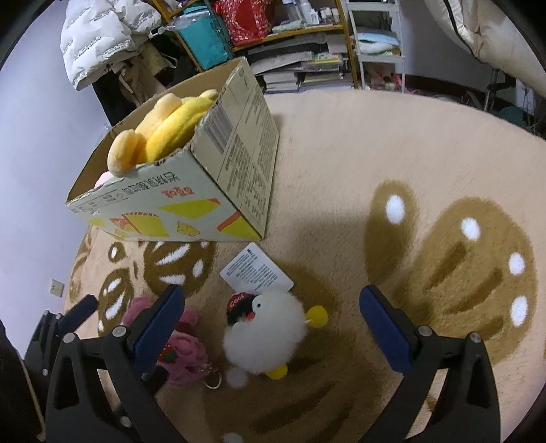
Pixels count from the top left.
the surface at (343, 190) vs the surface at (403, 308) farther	The surface at (343, 190).
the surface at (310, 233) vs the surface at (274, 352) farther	The surface at (310, 233).
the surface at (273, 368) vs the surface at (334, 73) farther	The surface at (334, 73).
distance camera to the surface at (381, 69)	70.2 cm.
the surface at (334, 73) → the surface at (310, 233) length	90.5 cm.
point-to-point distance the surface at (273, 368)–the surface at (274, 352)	1.5 cm.
